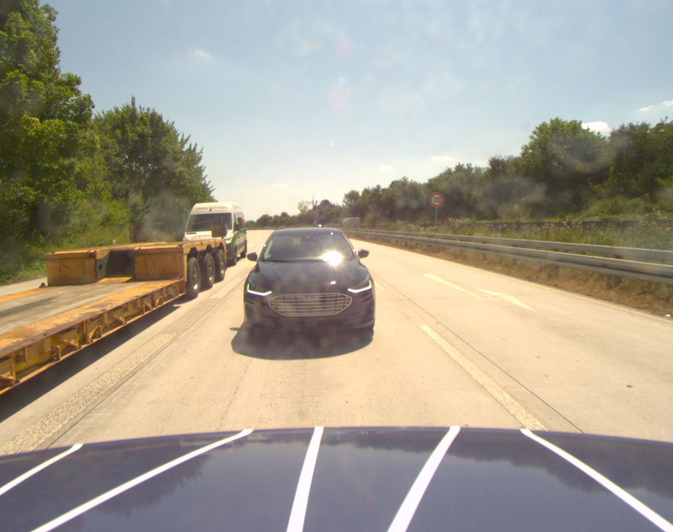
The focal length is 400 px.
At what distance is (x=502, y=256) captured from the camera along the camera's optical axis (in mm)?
12278

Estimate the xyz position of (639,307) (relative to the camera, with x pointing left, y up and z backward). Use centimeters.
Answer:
(-510, -67, -715)

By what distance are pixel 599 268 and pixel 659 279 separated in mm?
1314

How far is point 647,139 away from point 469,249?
2270cm

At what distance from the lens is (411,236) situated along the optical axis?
25.2m

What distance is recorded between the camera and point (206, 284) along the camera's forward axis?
31.3 ft

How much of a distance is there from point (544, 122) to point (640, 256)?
115 feet

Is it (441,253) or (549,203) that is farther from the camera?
(549,203)

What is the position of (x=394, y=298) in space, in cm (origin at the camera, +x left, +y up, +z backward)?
(-122, -66, -880)

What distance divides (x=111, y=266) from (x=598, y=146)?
125 ft

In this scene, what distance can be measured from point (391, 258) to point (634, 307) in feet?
34.8

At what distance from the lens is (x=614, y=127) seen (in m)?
31.6

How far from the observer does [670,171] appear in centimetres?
2619

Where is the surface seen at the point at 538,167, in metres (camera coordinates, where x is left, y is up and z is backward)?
(-18.88, 9.31, -37.88)

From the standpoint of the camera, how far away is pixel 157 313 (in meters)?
6.75

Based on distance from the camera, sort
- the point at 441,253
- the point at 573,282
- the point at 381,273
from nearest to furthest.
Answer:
1. the point at 573,282
2. the point at 381,273
3. the point at 441,253

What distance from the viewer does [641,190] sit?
2808 centimetres

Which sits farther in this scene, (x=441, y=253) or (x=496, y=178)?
(x=496, y=178)

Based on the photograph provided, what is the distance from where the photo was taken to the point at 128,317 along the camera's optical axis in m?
5.65

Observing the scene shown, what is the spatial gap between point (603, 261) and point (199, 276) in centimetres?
896

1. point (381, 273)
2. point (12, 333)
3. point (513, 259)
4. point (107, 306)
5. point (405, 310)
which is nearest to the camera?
point (12, 333)

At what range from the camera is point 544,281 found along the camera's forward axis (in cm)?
976

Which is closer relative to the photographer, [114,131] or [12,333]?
[12,333]
